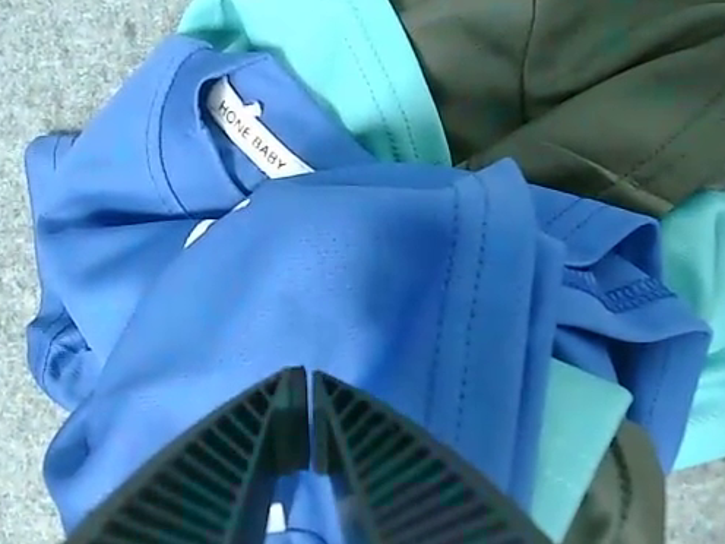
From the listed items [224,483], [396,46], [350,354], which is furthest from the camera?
[396,46]

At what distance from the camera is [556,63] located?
222mm

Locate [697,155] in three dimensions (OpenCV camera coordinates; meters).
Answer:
(0.107, -0.037, 0.219)

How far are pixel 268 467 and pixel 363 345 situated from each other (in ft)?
0.15

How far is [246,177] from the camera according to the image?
0.21 metres

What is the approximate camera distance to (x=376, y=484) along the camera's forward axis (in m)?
0.10

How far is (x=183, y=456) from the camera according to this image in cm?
10.2

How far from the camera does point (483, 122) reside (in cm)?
22.8

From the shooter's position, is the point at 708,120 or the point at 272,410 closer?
the point at 272,410

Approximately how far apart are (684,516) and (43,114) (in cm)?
27.4

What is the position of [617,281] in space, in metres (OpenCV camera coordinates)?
(0.075, 0.003, 0.201)

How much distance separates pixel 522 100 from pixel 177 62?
0.372 ft

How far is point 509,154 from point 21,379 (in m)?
0.21

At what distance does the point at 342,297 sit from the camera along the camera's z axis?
0.501 ft

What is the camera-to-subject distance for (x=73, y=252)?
222 mm

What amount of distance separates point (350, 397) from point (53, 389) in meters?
0.17

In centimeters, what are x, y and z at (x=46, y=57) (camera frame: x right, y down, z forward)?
(-11.8, -8.0, 24.4)

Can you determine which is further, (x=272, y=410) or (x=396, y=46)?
(x=396, y=46)

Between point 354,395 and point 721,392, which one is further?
point 721,392

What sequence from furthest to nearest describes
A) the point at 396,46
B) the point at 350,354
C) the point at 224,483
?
the point at 396,46 > the point at 350,354 > the point at 224,483

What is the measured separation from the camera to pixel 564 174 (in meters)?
0.22

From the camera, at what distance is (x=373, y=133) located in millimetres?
216

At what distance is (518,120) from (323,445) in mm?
150
